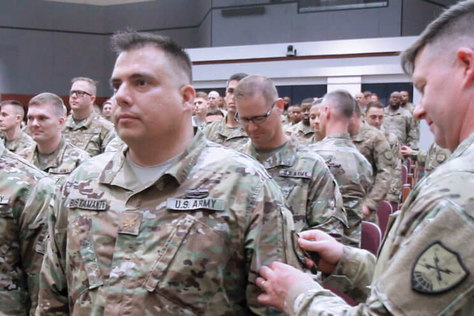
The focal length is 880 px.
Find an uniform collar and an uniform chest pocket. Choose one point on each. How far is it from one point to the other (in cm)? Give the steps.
Uniform collar: at (174, 170), depth ≈ 188.8 cm
Uniform chest pocket: at (193, 269), depth ≈ 184.2 cm
Offset in the image plane ≈ 21.5 cm
Depth offset = 188.8 − 184.2 = 4.6 cm
Straight-line distance = √(offset in the image plane² + depth offset²) = √(21.5² + 4.6²) = 22.0 cm
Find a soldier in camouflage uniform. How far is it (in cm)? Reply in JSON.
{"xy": [289, 160], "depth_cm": 296.6}
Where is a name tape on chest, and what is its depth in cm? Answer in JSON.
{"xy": [196, 204], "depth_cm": 186.2}
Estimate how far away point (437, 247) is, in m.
1.470
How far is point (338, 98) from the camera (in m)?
3.884
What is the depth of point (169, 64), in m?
1.966
